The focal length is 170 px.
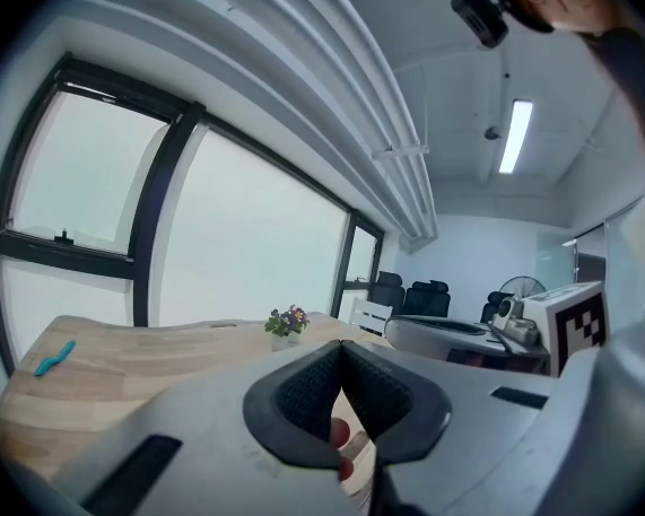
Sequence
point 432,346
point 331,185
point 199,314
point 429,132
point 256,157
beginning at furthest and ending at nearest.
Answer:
point 429,132 > point 331,185 > point 256,157 > point 199,314 > point 432,346

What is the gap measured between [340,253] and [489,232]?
284.9 centimetres

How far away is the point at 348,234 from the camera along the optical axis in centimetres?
186.4

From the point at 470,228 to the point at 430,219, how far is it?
4.104ft

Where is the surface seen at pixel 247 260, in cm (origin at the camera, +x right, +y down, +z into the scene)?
(-51.6, 1.5, 113.6)

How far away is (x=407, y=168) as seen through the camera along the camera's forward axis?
135.8 centimetres

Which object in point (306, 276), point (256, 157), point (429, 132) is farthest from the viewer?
point (429, 132)

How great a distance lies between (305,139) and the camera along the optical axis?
0.917 m

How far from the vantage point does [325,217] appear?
1654 mm

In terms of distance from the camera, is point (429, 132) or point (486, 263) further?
point (486, 263)

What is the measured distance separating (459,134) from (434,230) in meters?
1.596

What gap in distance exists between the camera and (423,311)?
2201 millimetres

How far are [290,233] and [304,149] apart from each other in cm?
64.3

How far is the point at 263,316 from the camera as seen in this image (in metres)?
1.276

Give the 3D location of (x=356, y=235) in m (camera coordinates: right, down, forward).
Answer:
(0.421, -0.284, 2.079)

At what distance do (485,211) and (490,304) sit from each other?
6.694 feet

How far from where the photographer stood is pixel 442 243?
278.4cm

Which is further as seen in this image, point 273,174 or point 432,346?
point 273,174

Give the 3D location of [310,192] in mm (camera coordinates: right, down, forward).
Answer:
(-114, -583, 1460)

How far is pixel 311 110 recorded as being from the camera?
877mm

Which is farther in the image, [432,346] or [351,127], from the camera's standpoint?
[351,127]

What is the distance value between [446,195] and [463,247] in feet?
3.732

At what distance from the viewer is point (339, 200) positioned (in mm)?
1694
